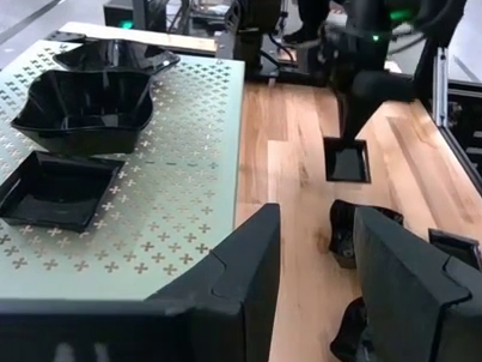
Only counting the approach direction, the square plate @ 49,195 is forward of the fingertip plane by 0.12 m.
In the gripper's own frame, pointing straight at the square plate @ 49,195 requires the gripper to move down.
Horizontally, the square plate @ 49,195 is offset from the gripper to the left.
